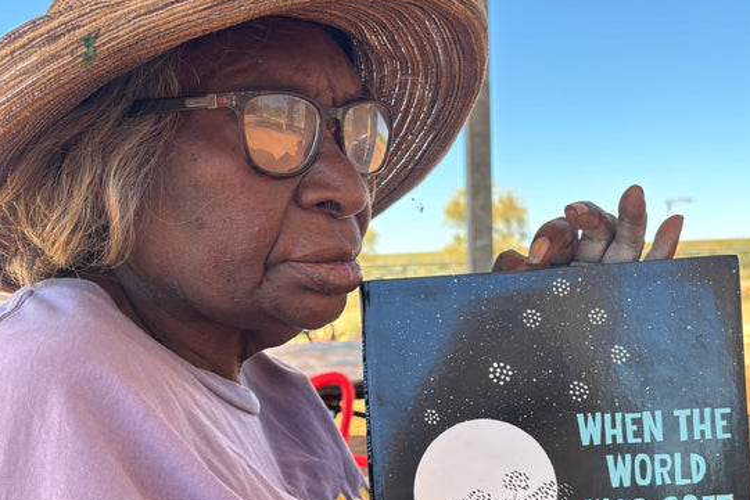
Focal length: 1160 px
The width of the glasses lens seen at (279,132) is 5.0 centimeters.
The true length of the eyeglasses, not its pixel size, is 15.8 centimeters.
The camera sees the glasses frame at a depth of 70.0 centimeters.
